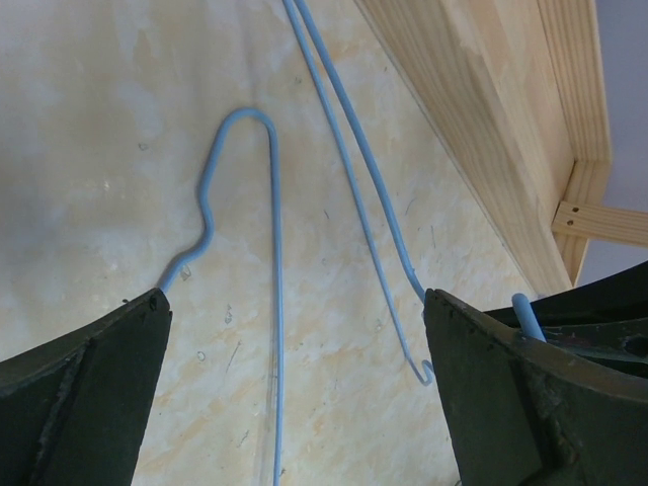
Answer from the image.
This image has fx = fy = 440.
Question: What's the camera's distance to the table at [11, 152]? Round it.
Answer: The distance between the lens and the table at [11, 152] is 0.15 meters.

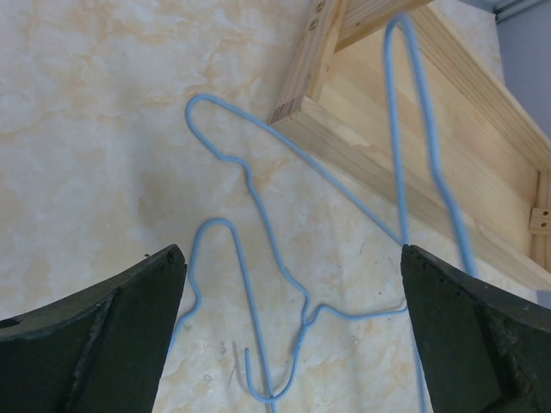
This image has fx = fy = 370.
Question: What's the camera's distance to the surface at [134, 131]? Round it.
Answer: The distance between the lens and the surface at [134, 131] is 0.29 meters.

